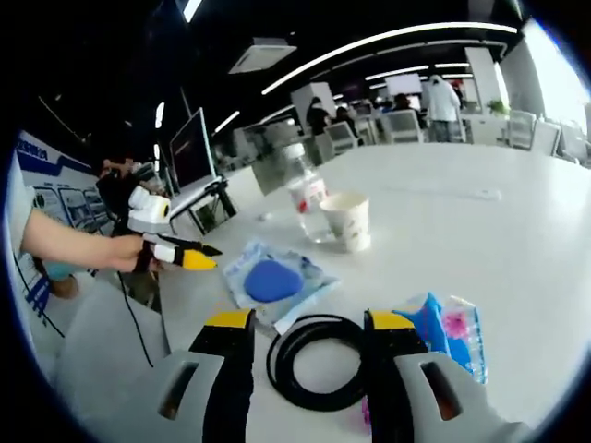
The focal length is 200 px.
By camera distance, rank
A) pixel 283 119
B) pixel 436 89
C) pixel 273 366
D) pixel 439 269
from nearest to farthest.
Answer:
pixel 273 366
pixel 439 269
pixel 436 89
pixel 283 119

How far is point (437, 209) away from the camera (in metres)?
0.315

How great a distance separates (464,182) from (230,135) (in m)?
5.094

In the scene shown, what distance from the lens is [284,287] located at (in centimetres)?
26.2

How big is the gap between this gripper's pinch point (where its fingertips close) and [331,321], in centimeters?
8.6

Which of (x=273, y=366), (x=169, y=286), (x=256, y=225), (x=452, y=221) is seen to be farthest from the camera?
(x=256, y=225)

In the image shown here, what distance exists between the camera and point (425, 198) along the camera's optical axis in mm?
361

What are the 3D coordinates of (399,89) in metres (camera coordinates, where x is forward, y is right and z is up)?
(2.343, 1.506, 2.204)

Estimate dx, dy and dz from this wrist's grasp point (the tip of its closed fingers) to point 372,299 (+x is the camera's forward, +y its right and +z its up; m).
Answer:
(0.084, 0.067, -0.033)

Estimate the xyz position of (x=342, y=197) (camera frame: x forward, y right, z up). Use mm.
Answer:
(311, 57, 44)

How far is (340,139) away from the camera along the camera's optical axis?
2890mm

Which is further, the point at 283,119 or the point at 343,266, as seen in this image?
the point at 283,119

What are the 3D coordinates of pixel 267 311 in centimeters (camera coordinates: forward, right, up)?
(22.7, -5.0, -10.9)

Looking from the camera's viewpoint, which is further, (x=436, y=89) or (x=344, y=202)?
(x=436, y=89)

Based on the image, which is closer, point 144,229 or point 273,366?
point 273,366

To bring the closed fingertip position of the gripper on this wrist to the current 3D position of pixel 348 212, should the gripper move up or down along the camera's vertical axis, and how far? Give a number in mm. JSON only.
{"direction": "up", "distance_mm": 72}

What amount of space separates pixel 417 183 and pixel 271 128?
489.5 centimetres

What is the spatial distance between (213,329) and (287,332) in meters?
0.154

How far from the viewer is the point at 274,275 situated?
0.955 feet

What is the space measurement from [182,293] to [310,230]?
0.308m

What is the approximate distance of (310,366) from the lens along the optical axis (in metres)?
0.160

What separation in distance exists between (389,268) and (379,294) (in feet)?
0.157

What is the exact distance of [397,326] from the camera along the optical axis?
79 mm

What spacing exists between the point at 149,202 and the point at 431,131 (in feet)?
9.747

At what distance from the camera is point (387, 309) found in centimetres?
19.2

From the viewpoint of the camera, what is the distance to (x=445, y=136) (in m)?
1.886

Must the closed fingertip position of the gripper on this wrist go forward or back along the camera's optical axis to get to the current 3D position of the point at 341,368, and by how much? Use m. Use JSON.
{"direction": "forward", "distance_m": 0.021}
